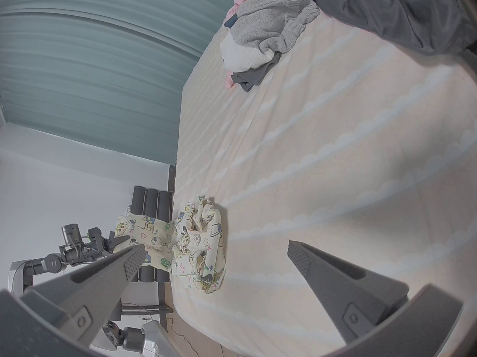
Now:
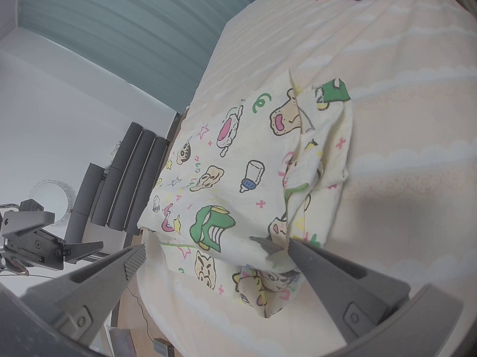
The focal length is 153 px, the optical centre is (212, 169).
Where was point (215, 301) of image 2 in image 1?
[202, 296]
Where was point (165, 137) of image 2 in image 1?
[166, 189]
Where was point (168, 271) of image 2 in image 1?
[185, 290]
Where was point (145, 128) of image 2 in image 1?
[147, 187]
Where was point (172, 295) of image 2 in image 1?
[190, 301]
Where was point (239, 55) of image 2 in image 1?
[193, 146]
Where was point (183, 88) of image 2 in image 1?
[168, 144]
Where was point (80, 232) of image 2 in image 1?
hidden
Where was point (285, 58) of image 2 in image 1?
[210, 164]
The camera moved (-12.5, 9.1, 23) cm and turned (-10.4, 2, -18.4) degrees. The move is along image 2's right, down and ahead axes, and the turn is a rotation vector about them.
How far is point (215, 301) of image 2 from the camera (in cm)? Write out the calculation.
Match in image 1: (202, 296)
Lens distortion: too large to triangulate
Depth by eye ≈ 12.7 cm
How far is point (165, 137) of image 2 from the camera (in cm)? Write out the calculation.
Match in image 1: (166, 189)
Lens distortion: small
Corrected for the turn = (166, 189) rotated by (10.4, -2, 18.4) degrees = (161, 145)
Parallax in y = 145 − 137 = 8 px, too small to triangulate
Depth by eye ≈ 195.0 cm
